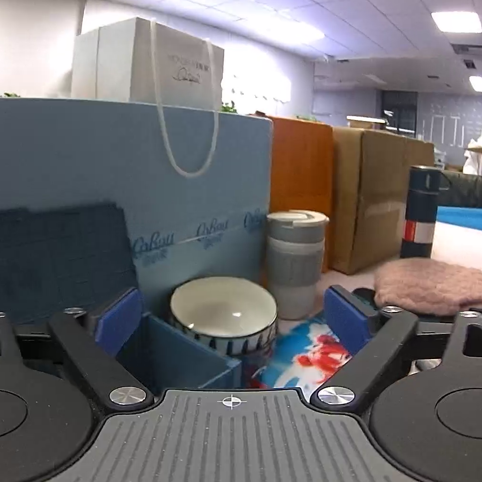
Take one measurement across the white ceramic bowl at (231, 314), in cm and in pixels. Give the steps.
True size: about 9.9 cm
Edge pixels: (173, 315), (276, 315)
Apparent size = 276 - 173 = 103 px
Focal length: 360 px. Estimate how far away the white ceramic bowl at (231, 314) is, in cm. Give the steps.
Distance from the camera = focal length * true size / apparent size = 360 * 9.9 / 103 = 34.6 cm
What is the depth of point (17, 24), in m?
2.843
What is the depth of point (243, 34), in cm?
483.7
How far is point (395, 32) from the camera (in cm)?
400.9
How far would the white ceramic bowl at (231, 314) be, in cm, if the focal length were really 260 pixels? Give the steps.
Distance from the camera = focal length * true size / apparent size = 260 * 9.9 / 103 = 25.0 cm
